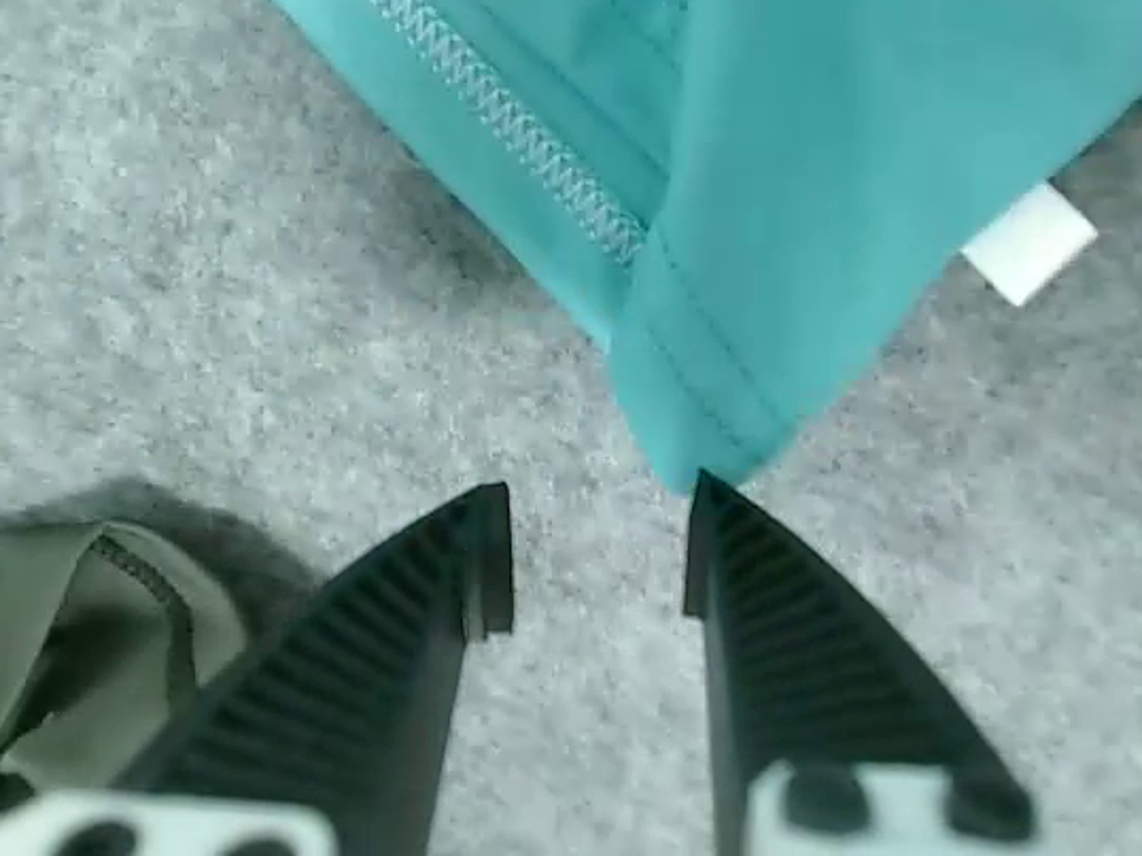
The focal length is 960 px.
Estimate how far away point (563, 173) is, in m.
0.15
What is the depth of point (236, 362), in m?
0.17
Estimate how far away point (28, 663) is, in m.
0.17
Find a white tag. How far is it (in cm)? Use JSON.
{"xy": [1030, 243], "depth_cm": 13.9}
